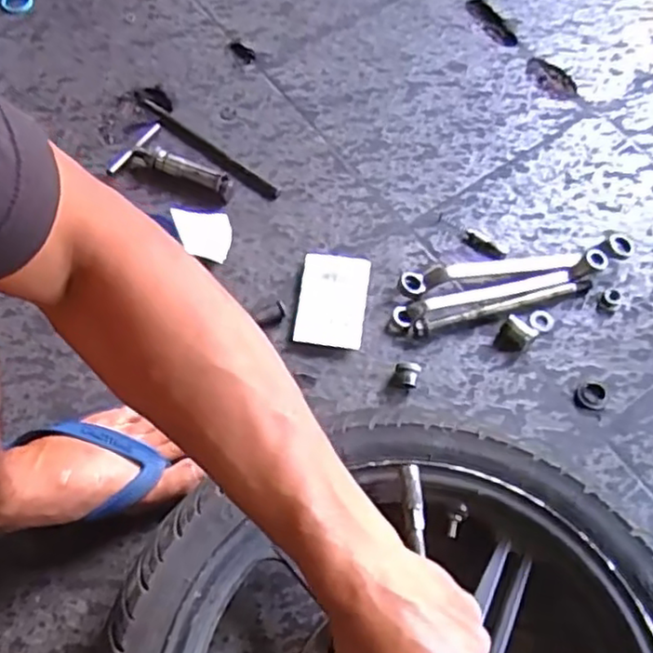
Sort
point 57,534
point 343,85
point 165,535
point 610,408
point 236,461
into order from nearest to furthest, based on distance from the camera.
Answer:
point 236,461 → point 165,535 → point 57,534 → point 610,408 → point 343,85

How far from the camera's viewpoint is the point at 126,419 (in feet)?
1.962

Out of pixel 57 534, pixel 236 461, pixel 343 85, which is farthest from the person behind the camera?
pixel 343 85

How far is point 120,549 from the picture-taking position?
22.80 inches

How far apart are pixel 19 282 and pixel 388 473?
330 millimetres

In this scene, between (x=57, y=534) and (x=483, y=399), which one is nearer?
(x=57, y=534)

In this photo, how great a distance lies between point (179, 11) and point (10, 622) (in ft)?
2.482

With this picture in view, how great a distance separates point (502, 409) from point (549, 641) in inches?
8.50

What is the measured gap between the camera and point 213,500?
516 mm

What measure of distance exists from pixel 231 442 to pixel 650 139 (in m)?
0.697

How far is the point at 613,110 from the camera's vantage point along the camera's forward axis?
2.728 ft

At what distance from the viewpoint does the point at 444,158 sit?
79.5 cm

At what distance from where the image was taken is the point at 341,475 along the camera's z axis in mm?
369

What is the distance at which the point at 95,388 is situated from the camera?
2.137 feet

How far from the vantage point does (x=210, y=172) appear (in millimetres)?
752

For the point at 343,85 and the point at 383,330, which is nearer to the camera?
the point at 383,330

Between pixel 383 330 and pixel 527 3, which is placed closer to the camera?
pixel 383 330

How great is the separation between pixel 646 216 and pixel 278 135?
0.429 m

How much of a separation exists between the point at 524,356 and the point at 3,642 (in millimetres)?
550

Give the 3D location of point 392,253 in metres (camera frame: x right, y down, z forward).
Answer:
(0.070, -0.076, 0.727)

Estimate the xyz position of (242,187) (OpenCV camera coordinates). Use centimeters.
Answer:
(-9.5, -15.3, 75.6)

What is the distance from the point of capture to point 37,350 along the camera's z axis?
668mm

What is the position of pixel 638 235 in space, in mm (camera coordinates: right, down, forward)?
(341, -97, 751)
